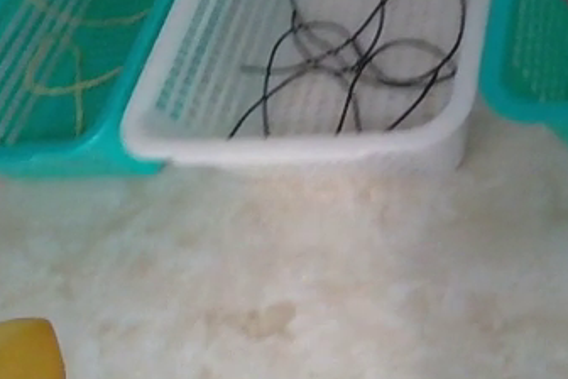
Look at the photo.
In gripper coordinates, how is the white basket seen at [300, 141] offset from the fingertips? left: 5.1 cm, down: 12.7 cm, forward: 28.8 cm
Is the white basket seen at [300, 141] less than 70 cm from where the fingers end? yes
